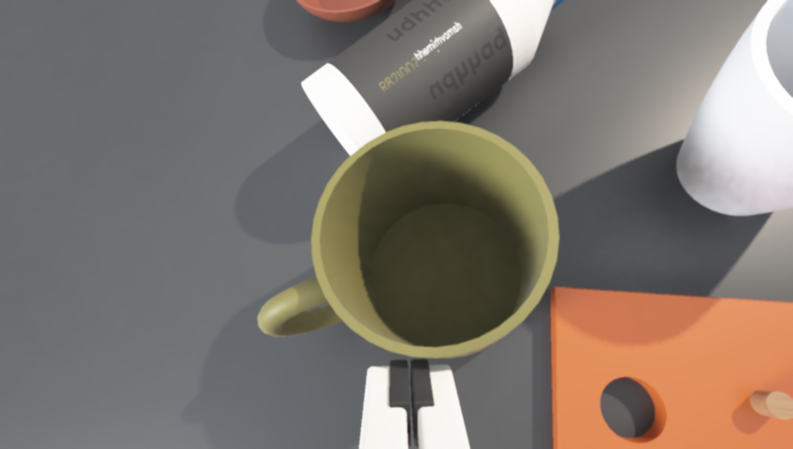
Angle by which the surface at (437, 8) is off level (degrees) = 1
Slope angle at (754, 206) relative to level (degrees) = 78
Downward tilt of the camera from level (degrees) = 68
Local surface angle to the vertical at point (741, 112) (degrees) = 6
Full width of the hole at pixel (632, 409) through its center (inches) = 1.0
